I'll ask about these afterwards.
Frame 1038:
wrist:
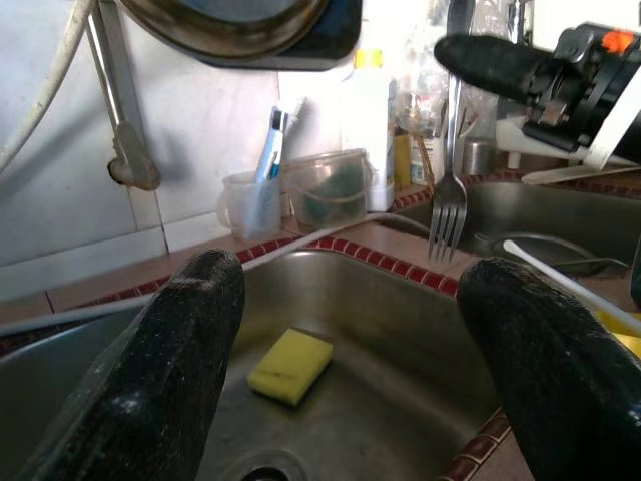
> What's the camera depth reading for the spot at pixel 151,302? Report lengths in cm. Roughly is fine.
7cm.
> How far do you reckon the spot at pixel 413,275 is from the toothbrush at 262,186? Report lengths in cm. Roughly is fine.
21cm.
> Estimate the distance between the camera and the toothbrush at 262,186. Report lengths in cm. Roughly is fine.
49cm.
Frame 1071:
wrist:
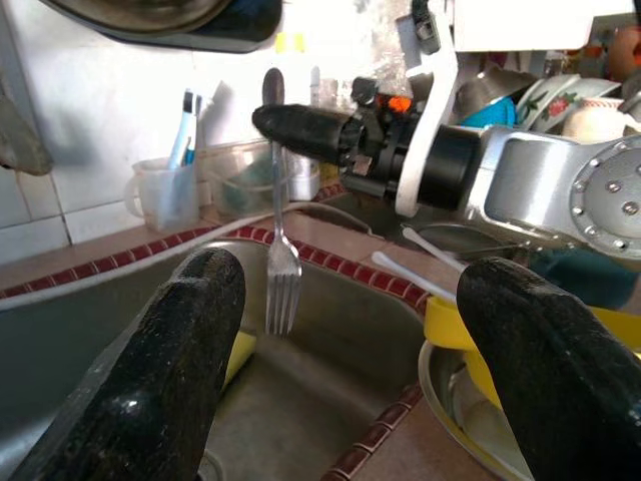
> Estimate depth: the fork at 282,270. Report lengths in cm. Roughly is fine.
27cm.
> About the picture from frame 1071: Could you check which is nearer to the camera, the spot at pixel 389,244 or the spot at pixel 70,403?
The spot at pixel 70,403.
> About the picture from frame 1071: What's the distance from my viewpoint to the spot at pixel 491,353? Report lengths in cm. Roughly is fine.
9cm.
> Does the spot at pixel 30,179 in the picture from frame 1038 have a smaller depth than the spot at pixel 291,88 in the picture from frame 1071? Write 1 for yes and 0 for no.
1
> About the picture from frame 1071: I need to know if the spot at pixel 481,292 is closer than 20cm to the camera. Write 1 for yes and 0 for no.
1
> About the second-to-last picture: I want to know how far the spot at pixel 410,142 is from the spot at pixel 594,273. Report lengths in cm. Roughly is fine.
37cm.
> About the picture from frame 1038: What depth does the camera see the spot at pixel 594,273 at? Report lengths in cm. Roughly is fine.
64cm.
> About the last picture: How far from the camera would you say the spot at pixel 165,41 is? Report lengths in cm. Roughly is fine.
46cm.
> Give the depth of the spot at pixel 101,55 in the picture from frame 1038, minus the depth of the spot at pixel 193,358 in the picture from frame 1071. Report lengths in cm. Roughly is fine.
31cm.
